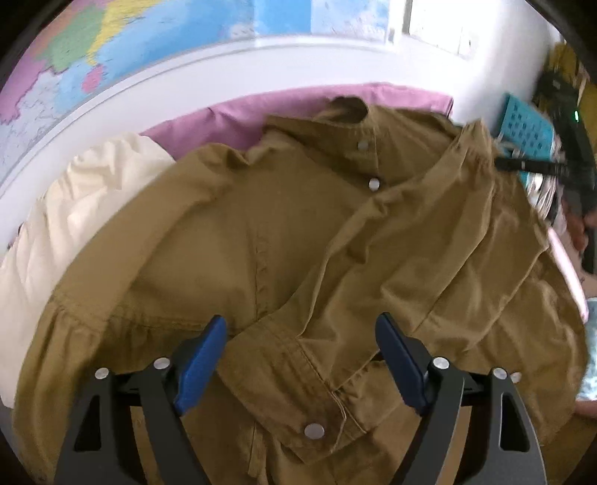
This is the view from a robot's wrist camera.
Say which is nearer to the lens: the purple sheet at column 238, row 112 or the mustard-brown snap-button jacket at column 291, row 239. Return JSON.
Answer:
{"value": "mustard-brown snap-button jacket"}
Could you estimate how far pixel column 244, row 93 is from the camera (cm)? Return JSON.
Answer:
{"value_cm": 24.0}
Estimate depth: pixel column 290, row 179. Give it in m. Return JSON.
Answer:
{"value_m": 0.214}
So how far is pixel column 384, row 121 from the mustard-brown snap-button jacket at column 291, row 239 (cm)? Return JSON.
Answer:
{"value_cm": 22.9}
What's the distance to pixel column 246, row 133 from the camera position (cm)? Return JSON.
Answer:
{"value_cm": 26.8}
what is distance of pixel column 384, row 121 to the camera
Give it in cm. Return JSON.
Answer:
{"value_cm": 26.2}
